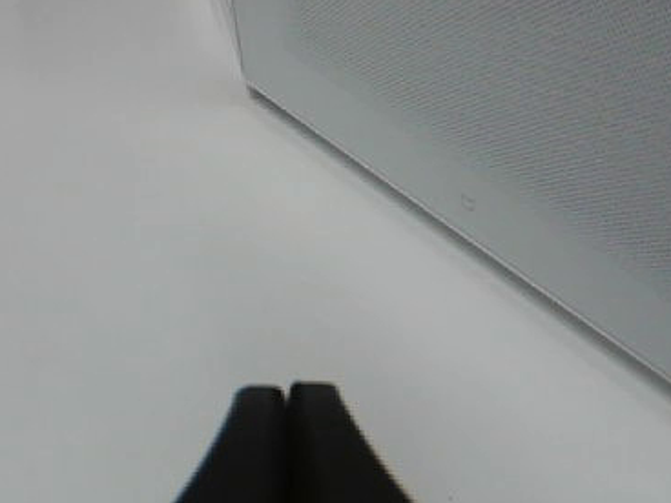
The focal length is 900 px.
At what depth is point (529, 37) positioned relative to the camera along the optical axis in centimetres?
34.1

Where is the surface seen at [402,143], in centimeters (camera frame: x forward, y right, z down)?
(45.3, 3.3, -5.5)

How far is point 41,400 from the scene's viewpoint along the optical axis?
41.7cm

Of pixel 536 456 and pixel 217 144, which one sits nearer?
pixel 536 456

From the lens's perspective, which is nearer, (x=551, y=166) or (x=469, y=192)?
(x=551, y=166)

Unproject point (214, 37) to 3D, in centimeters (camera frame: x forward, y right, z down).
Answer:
(58.8, -8.0, -14.2)

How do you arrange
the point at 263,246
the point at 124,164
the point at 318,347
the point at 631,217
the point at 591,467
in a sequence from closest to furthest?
the point at 631,217, the point at 591,467, the point at 318,347, the point at 263,246, the point at 124,164

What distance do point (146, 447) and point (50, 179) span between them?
7.42 inches

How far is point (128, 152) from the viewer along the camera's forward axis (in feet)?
1.714

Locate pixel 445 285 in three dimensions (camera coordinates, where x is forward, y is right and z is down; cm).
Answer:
(45.0, 5.4, 1.7)

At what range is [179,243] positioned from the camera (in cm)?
47.5

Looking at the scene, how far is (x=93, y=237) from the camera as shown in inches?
18.94

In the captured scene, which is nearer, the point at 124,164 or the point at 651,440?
the point at 651,440

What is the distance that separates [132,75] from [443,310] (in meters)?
0.264

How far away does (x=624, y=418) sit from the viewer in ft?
1.315

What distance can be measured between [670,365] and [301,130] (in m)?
0.241

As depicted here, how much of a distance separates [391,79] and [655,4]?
0.504 feet

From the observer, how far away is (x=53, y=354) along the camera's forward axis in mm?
433

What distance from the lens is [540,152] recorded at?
372 millimetres

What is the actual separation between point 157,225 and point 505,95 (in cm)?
20.8

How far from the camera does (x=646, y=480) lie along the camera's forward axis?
15.09 inches

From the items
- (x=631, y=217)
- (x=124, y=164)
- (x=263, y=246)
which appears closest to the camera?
(x=631, y=217)

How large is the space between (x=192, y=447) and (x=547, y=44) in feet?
0.738
